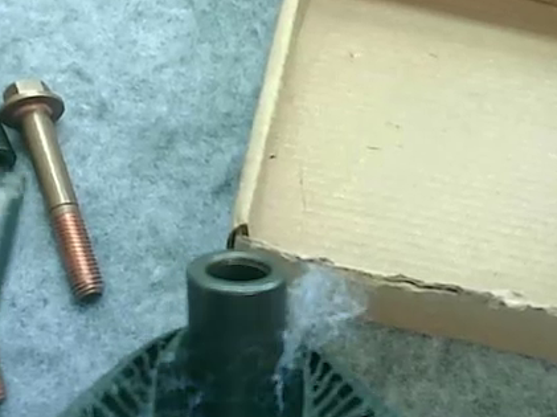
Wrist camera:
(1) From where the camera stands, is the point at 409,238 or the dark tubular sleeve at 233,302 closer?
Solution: dark tubular sleeve at 233,302
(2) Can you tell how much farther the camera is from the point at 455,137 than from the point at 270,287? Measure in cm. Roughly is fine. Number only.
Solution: 12
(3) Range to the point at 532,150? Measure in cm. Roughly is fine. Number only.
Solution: 22
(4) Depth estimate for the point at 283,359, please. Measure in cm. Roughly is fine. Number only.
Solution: 11
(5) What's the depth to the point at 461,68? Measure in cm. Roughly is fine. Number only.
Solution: 24
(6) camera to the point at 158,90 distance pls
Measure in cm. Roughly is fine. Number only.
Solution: 22
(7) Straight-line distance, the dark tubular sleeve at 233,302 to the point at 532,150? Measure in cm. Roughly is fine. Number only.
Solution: 16
